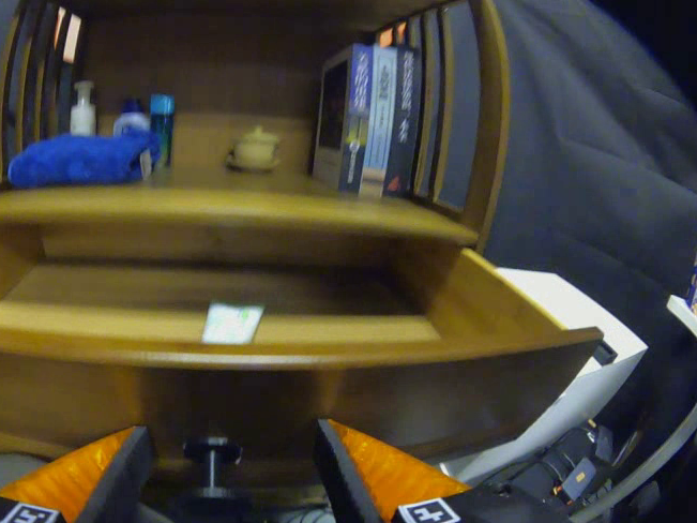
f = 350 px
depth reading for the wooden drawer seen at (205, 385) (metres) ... 0.112
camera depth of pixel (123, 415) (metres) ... 0.108
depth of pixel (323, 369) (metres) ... 0.126
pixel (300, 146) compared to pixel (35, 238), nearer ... pixel (35, 238)
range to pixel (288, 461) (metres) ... 0.152
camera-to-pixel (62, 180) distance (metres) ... 0.301
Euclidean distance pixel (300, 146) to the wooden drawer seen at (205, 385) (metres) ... 0.607
